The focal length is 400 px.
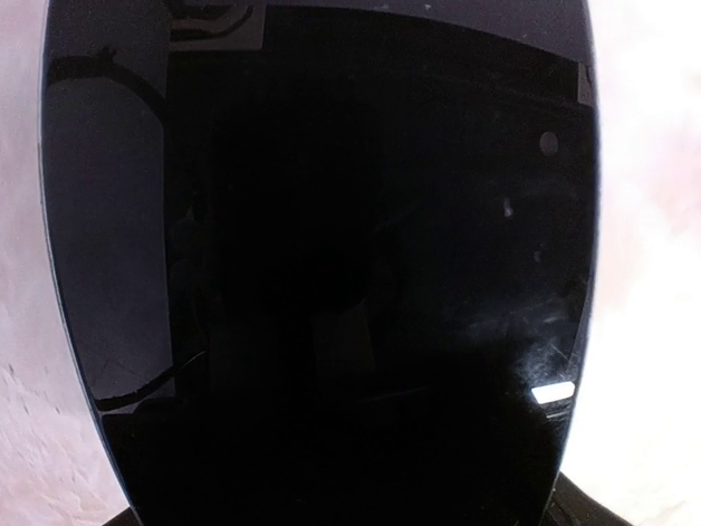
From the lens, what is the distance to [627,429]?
12.5 cm

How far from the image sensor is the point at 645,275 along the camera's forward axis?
11.1 cm

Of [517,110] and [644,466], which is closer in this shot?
[517,110]

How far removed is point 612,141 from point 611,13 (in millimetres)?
46

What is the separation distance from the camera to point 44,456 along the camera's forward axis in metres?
0.106

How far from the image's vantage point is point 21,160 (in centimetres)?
8.7

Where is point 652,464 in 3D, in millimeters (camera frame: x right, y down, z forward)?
(145, 97, 133)

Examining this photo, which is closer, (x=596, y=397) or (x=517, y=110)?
(x=517, y=110)

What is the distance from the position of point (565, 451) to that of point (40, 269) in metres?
0.190

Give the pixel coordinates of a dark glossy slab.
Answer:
(330, 261)

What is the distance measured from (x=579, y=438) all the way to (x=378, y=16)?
5.91 inches

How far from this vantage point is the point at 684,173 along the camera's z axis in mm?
105

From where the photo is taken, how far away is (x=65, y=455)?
0.107 metres

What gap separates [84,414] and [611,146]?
0.191 meters

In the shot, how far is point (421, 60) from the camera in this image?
51 mm

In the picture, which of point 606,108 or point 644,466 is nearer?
point 606,108

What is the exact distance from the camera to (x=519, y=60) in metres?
0.055

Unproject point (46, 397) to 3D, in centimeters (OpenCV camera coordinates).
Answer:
(-10.5, 4.6, 10.2)
